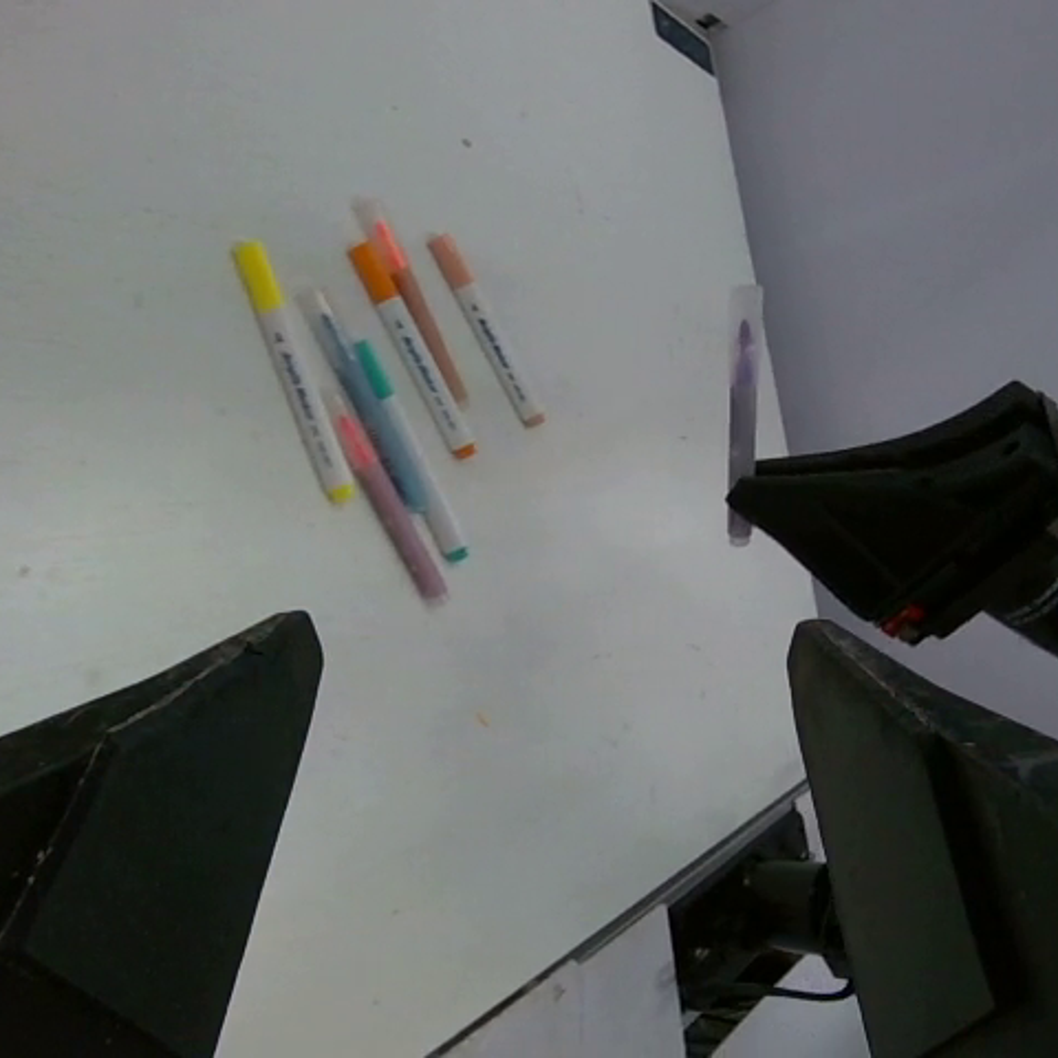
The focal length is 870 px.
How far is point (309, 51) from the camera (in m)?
0.435
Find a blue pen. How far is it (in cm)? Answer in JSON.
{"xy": [400, 461], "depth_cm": 43.5}
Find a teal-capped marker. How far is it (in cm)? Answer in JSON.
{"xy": [444, 523], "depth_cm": 45.3}
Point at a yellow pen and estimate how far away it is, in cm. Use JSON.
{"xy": [252, 263], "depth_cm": 38.5}
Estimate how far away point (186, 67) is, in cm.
37.9
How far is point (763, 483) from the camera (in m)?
0.359
